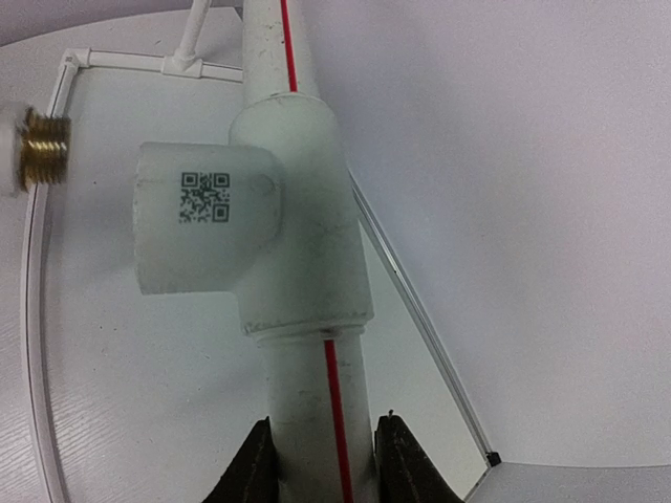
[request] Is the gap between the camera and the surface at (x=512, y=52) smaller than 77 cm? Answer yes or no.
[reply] yes
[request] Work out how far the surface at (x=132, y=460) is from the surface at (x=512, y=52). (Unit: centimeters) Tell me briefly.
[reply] The distance from the surface at (x=132, y=460) to the surface at (x=512, y=52) is 68.0 cm.
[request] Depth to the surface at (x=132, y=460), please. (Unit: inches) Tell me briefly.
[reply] Looking through the camera, the surface at (x=132, y=460) is about 13.3 in away.
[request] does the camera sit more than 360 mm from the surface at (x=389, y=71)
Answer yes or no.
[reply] yes
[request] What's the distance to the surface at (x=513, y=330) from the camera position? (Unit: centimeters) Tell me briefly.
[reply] The camera is separated from the surface at (x=513, y=330) by 51.4 cm.
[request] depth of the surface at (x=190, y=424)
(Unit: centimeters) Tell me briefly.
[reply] From the viewpoint of this photo, the surface at (x=190, y=424) is 38.6 cm away.
